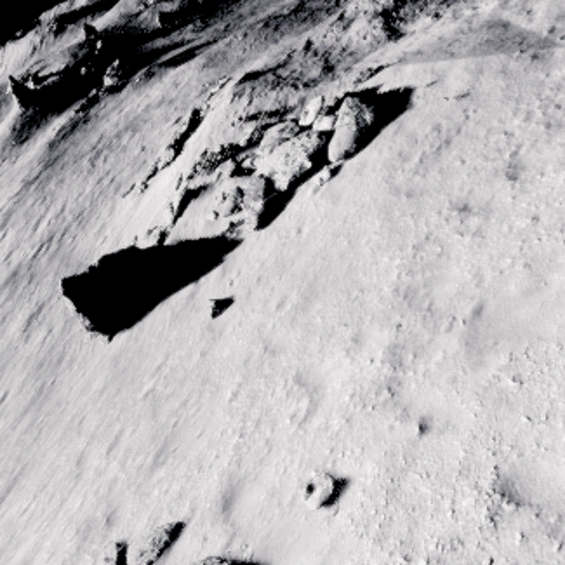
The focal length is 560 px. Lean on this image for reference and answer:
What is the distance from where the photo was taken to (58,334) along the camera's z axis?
67.5 feet

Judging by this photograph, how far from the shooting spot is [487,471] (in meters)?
5.95

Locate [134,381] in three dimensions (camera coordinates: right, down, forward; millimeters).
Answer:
(-3732, 2459, 13571)

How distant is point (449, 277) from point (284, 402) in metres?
3.27

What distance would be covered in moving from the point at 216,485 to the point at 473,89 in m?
10.0

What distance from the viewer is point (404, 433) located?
697 centimetres

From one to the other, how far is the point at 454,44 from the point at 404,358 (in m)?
11.1

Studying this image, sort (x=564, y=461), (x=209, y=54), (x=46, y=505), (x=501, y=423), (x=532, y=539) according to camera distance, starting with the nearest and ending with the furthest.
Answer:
1. (x=532, y=539)
2. (x=564, y=461)
3. (x=501, y=423)
4. (x=46, y=505)
5. (x=209, y=54)

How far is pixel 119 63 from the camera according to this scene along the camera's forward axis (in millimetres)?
60901

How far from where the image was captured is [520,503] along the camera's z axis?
545cm

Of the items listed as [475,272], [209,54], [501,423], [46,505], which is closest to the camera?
[501,423]

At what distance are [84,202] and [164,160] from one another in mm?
10469

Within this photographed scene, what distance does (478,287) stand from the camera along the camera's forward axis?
8.36 metres

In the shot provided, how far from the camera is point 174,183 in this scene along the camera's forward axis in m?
21.9

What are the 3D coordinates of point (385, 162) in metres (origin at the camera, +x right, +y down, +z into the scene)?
(2.23, -2.71, 12.80)

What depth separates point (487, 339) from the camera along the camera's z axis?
745 centimetres

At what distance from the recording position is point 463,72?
13.6m

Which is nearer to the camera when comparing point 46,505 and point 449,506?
point 449,506

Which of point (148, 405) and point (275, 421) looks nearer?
point (275, 421)

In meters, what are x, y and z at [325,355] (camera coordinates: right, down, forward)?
(0.67, 1.20, 9.37)

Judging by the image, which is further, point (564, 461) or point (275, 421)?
point (275, 421)

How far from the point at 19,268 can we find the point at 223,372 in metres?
24.3

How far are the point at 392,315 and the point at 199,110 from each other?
818 inches
